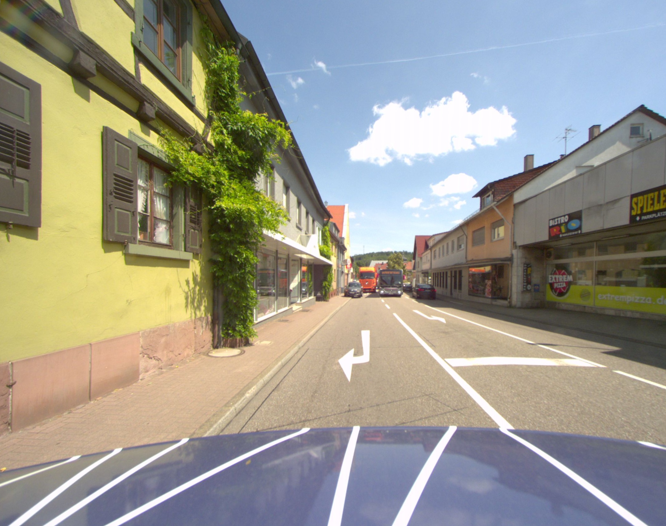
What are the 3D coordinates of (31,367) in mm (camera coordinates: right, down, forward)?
(-2994, 1059, 3065)

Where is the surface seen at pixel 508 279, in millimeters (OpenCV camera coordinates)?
(12137, 1176, 18564)

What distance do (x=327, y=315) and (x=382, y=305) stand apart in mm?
7410

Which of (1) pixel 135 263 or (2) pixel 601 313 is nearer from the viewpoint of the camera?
(1) pixel 135 263

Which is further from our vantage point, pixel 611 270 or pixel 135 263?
pixel 611 270

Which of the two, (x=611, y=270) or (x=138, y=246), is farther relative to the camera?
(x=611, y=270)

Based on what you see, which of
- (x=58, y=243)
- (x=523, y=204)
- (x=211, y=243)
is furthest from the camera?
(x=523, y=204)

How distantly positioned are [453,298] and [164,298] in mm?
27625

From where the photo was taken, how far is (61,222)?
3398 millimetres

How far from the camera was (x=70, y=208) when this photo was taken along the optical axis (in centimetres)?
351

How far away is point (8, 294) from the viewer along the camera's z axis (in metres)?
2.92

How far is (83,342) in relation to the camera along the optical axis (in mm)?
3587

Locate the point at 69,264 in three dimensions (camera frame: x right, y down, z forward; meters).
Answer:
(-2.91, 0.03, 3.46)

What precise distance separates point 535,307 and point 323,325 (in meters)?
12.7

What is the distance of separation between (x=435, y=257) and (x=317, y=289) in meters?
24.7

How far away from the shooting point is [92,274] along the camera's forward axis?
12.2 feet

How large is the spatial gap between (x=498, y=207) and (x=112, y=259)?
20300mm

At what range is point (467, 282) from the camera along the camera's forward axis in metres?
23.6

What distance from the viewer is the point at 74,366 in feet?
11.2

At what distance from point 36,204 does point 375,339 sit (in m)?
7.27

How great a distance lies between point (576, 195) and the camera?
11.4 m

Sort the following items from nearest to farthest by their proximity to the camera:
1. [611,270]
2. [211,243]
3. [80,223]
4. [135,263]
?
1. [80,223]
2. [135,263]
3. [211,243]
4. [611,270]

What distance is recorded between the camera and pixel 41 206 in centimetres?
321
